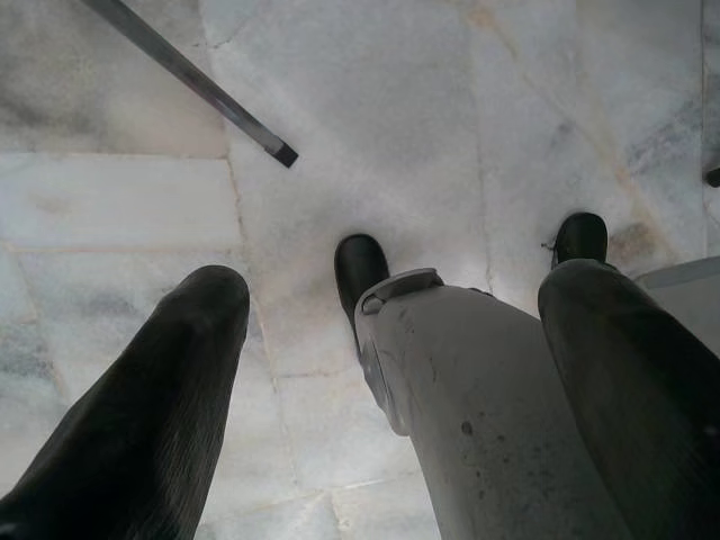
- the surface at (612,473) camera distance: 76 millimetres
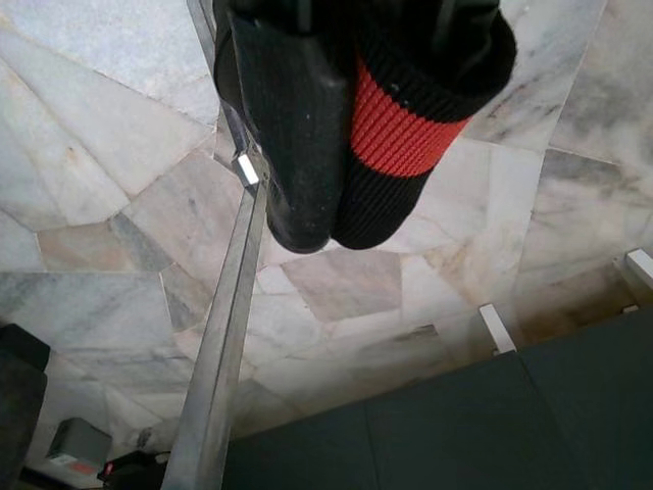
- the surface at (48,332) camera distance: 1007 millimetres
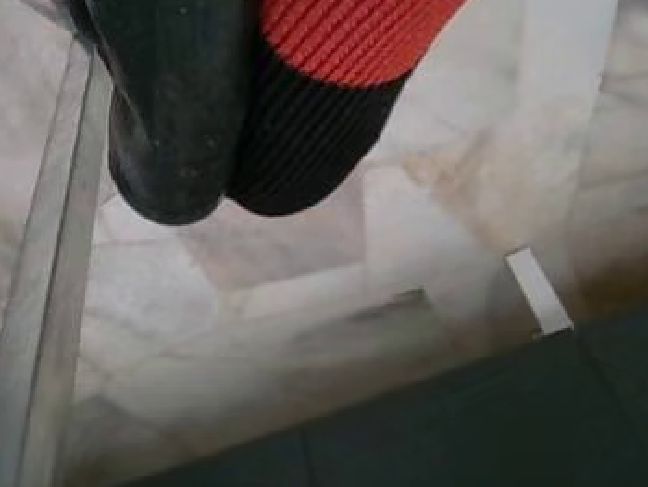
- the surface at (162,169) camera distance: 77 millimetres
